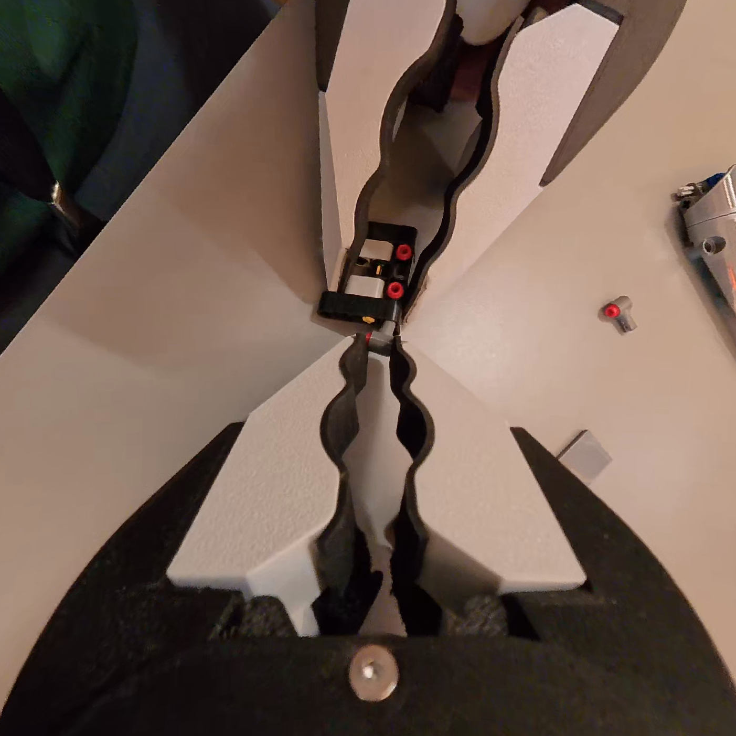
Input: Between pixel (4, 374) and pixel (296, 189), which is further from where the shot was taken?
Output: Pixel (296, 189)
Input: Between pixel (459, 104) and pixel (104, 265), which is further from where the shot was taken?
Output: Pixel (459, 104)
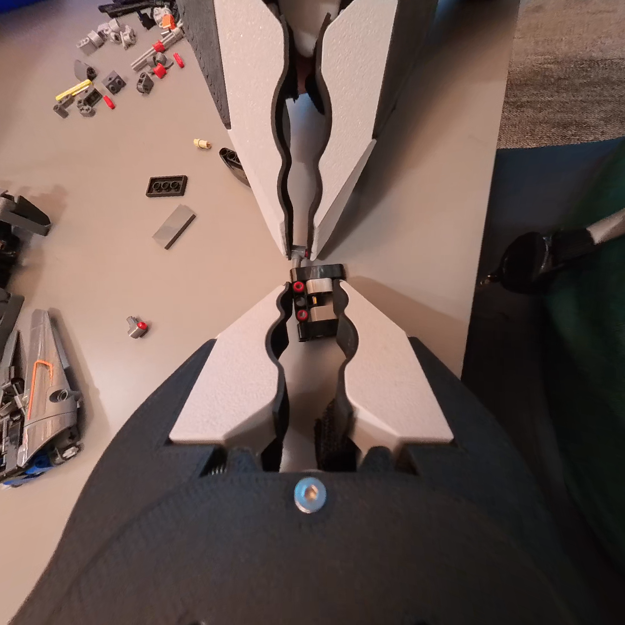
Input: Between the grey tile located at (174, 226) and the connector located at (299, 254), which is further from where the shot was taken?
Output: The grey tile
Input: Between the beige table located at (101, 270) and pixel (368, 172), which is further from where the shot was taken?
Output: The beige table located at (101, 270)
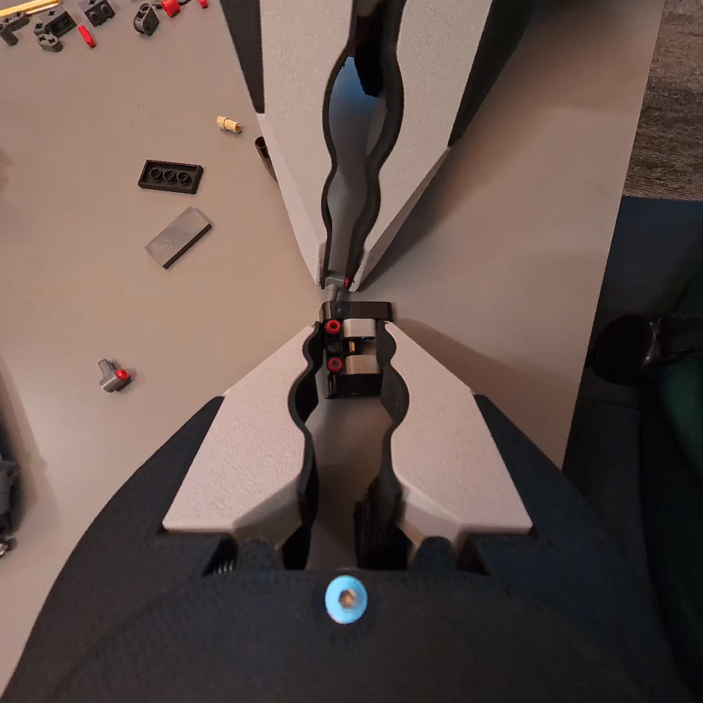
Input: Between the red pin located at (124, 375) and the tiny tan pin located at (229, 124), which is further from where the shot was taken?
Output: The tiny tan pin
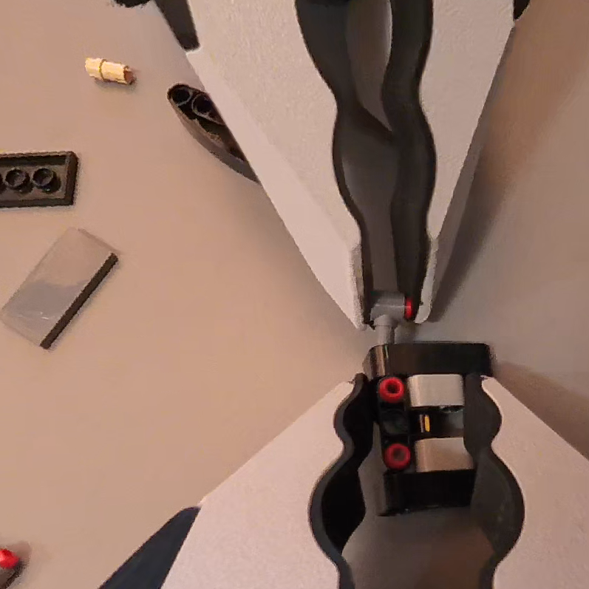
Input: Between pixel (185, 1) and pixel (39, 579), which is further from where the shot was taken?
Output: Pixel (39, 579)
